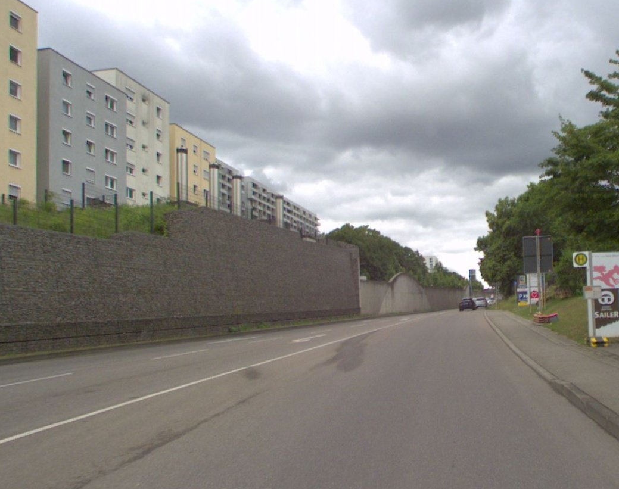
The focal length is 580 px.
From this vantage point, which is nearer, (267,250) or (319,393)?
(319,393)

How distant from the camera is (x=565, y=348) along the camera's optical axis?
13556mm

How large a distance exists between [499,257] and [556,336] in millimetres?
51098

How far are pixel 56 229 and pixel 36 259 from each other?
3110 mm

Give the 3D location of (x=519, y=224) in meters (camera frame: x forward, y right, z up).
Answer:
(63.69, 24.41, 2.28)

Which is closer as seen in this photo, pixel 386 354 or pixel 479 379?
pixel 479 379

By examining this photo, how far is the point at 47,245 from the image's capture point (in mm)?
20110

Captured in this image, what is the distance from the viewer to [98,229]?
983 inches

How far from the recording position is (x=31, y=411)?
854cm

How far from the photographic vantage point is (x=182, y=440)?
20.8ft

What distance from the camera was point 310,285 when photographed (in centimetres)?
4061

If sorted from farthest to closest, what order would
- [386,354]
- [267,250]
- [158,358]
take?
[267,250]
[158,358]
[386,354]

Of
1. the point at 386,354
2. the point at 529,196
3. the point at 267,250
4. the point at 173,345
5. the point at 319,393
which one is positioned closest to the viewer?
the point at 319,393

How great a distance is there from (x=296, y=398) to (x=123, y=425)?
8.09 feet

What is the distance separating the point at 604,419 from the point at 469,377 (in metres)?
4.00

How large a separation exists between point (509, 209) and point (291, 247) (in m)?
39.0

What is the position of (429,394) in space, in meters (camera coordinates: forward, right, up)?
(8.50, 1.88, -2.27)

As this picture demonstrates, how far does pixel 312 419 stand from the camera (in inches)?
280

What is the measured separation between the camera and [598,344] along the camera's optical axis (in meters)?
13.8

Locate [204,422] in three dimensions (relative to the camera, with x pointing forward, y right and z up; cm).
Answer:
(713, -121, -215)

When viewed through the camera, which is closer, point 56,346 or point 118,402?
point 118,402

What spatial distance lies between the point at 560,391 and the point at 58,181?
174 ft

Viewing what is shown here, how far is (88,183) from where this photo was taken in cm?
5812
